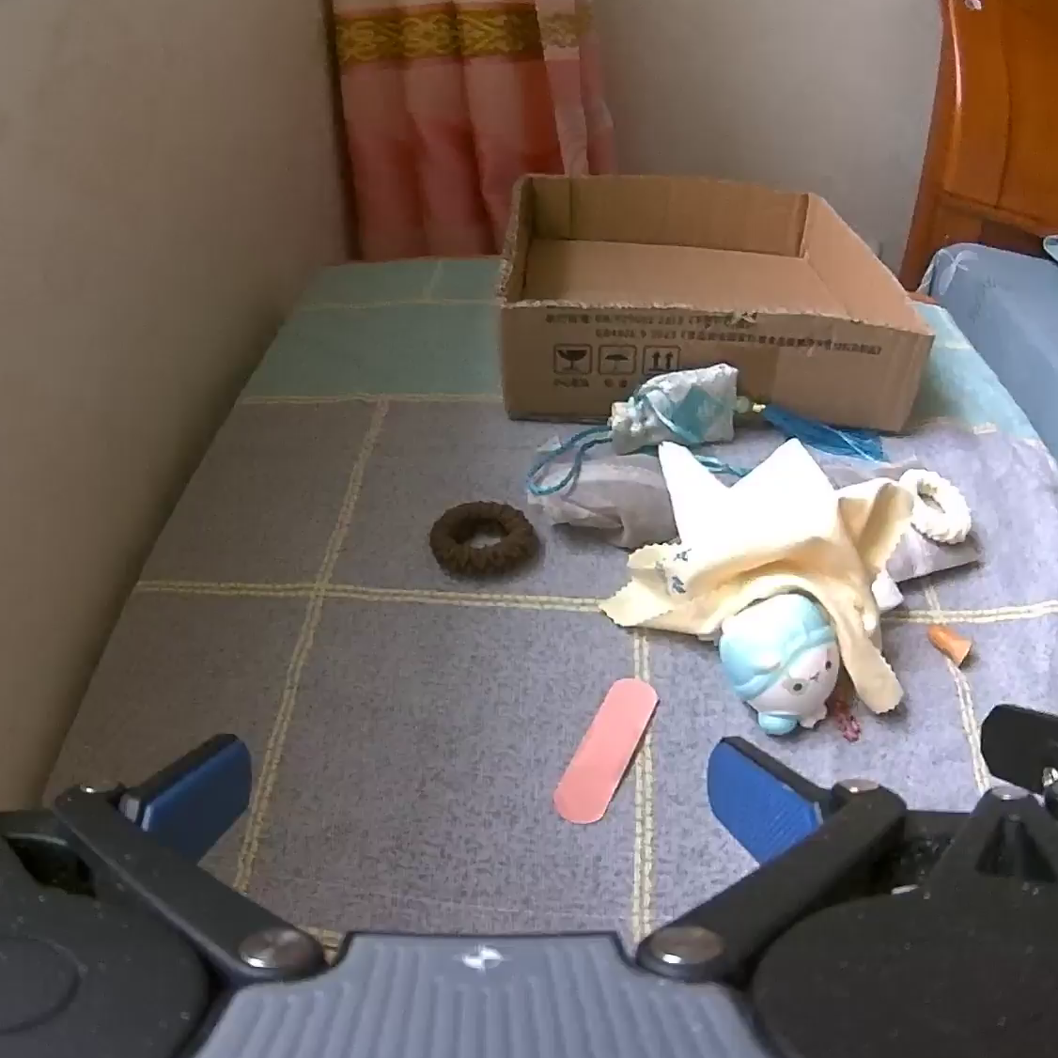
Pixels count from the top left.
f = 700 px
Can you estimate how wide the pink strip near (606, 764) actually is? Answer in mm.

22 millimeters.

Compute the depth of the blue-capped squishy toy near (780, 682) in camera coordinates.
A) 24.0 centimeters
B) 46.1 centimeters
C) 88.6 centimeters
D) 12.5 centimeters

A) 24.0 centimeters

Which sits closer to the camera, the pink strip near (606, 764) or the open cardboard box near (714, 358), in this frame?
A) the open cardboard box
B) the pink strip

B) the pink strip

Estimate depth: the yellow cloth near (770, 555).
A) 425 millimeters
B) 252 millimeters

B) 252 millimeters

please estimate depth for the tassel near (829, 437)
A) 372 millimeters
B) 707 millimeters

A) 372 millimeters

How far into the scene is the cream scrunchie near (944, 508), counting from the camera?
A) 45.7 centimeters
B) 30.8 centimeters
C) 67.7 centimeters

B) 30.8 centimeters

